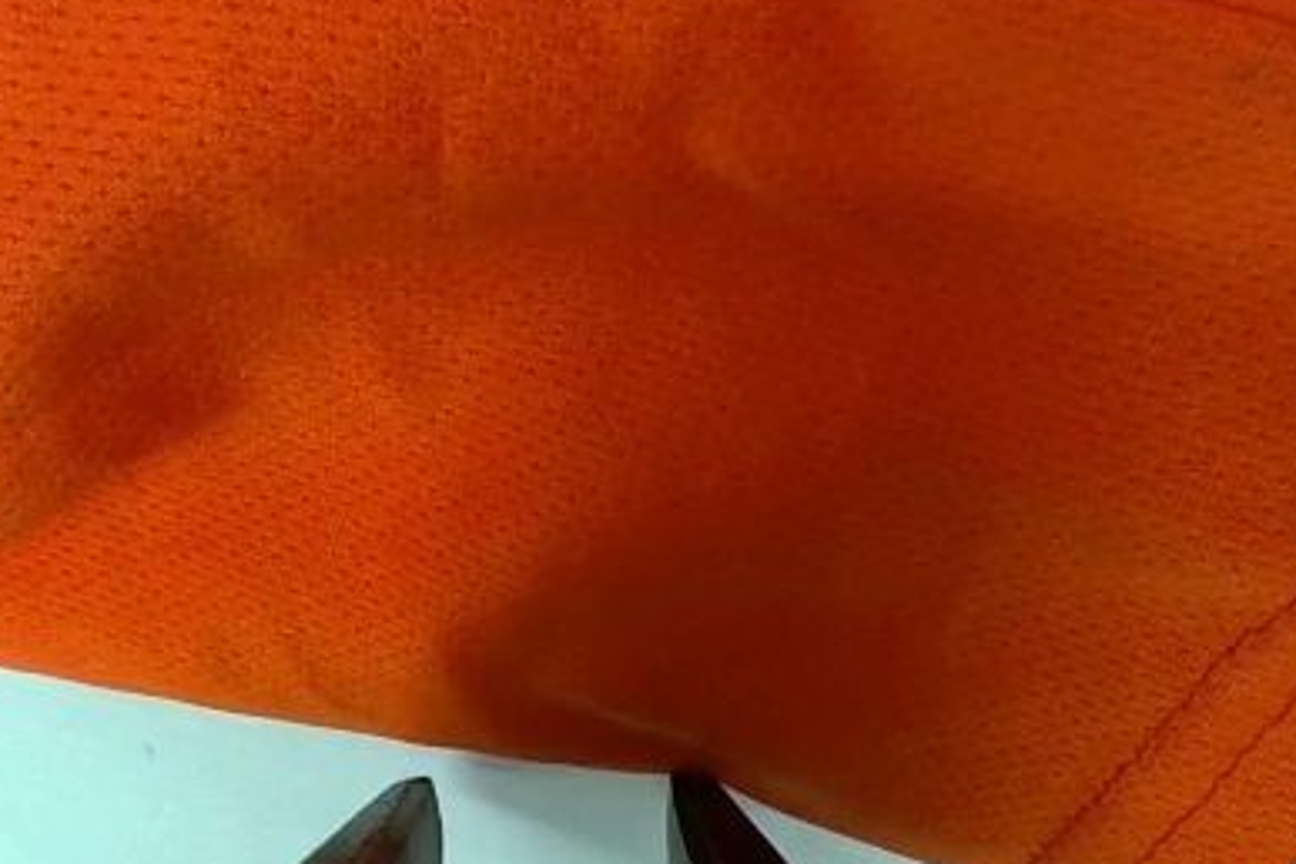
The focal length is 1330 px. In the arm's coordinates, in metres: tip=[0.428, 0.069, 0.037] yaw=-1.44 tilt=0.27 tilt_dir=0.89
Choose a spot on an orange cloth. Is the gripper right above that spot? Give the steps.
Orange cloth: at (969, 333)
Where the gripper would land: (559, 778)
Error right in the image ≈ 0.036 m
Error up in the image ≈ 0.061 m
Image right, in the arm's axes = (cos(yaw), sin(yaw)) = (cos(-1.44), sin(-1.44)) = (0.130, -0.991)
Image up, in the arm's axes = (-sin(yaw), cos(yaw)) = (0.991, 0.130)
Move = error right × image right + error up × image up = 0.036 × (0.130, -0.991) + 0.061 × (0.991, 0.130) = (0.065, -0.028) m
Goal = tip + move = (0.428, 0.069) + (0.065, -0.028) = (0.493, 0.041) m
Distance to move = √(0.065² + (-0.028)²) = 0.071 m
Lined up (within 0.02 m)? 0.071 ≥ 0.02, so no
